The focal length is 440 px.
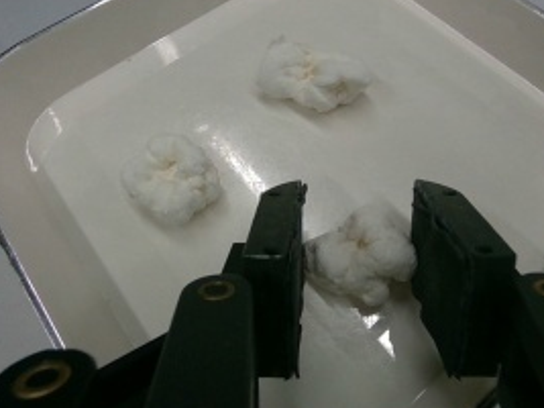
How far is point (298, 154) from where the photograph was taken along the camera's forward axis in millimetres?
127

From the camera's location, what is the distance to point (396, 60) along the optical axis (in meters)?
0.139

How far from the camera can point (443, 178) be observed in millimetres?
118

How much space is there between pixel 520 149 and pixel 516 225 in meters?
0.024

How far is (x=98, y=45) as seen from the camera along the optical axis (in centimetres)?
14.6

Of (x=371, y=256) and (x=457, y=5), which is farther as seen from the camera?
(x=457, y=5)

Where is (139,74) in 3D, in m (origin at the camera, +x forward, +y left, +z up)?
(0.150, 0.043, 0.043)

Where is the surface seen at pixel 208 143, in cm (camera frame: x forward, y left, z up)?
(13.3, 1.8, 1.8)

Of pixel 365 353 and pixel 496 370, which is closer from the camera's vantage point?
pixel 496 370

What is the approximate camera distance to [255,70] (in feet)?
0.472

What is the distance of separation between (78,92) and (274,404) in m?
0.113

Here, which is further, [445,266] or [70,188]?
[70,188]

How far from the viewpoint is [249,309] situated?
0.063 m

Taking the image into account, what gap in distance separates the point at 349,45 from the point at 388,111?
0.030 meters

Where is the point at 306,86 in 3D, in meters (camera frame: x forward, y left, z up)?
(0.126, -0.010, 0.034)

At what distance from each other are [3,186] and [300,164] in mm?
78

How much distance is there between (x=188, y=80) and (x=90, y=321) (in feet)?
0.255

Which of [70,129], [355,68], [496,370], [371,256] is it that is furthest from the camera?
[70,129]

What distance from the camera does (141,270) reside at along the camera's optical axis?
0.386 ft

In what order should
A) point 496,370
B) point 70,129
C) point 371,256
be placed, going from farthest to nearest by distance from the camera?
point 70,129
point 371,256
point 496,370

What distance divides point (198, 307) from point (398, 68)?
0.106 meters

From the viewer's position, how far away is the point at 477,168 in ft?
0.388

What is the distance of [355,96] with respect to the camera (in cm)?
12.8
